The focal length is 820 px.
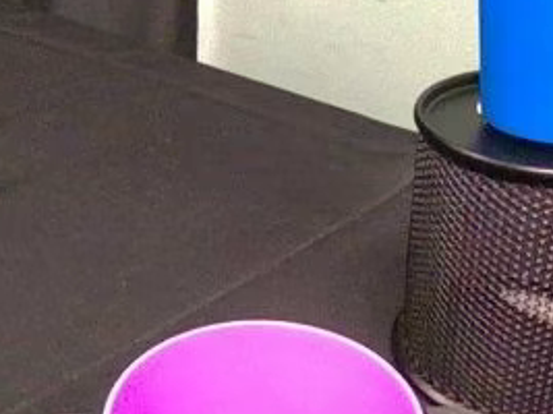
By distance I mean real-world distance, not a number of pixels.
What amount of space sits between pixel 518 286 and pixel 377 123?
0.28 metres

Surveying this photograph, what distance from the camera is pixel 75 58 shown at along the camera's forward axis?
63.3 cm

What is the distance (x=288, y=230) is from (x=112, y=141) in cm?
15.0

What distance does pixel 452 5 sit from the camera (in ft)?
2.62

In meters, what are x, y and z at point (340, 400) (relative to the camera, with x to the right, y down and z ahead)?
(0.013, 0.039, 0.168)

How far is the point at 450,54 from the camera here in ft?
2.69

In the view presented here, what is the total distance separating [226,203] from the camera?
1.392 ft

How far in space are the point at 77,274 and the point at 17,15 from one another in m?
0.47

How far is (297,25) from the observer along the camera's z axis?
3.075ft

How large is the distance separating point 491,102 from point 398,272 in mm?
128

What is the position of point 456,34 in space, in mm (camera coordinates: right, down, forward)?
(173, -169, 806)

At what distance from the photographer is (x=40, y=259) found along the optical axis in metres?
0.37

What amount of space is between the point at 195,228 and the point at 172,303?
0.07 meters

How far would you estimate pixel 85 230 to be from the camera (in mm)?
392

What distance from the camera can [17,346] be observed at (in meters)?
0.31

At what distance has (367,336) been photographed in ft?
1.07

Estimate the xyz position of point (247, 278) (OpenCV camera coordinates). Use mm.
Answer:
(-13, 31, 362)

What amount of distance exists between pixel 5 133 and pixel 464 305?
333 millimetres
